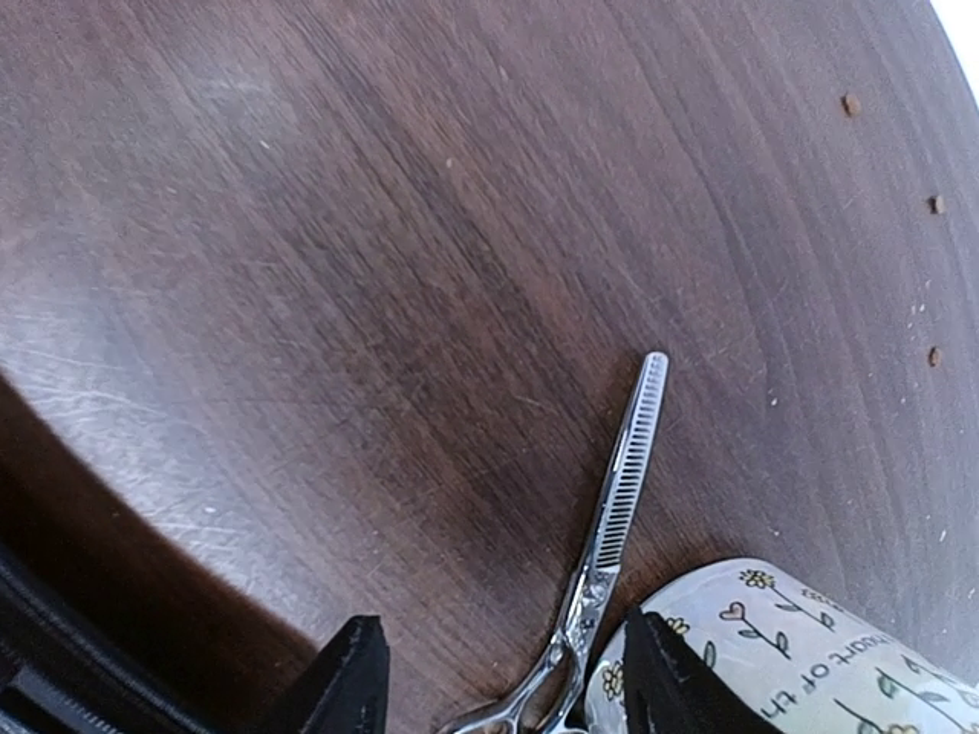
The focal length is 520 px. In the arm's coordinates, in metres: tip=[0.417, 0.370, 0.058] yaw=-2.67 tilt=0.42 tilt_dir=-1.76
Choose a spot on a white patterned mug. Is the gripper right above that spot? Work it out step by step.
White patterned mug: pixel (817, 672)
Where the gripper would land: (465, 559)
Error right in the image ≈ 0.067 m
Error up in the image ≈ -0.016 m
Image right, in the arm's axes = (cos(yaw), sin(yaw)) = (cos(-2.67), sin(-2.67)) = (-0.891, -0.454)
Image up, in the arm's axes = (-sin(yaw), cos(yaw)) = (0.454, -0.891)
Move = error right × image right + error up × image up = 0.067 × (-0.891, -0.454) + (-0.016) × (0.454, -0.891) = (-0.067, -0.016) m
New position = tip + move = (0.417, 0.370) + (-0.067, -0.016) = (0.350, 0.354) m
Length of the move = √((-0.067)² + (-0.016)²) = 0.069 m
Lined up (within 0.02 m)? 0.069 ≥ 0.02, so no
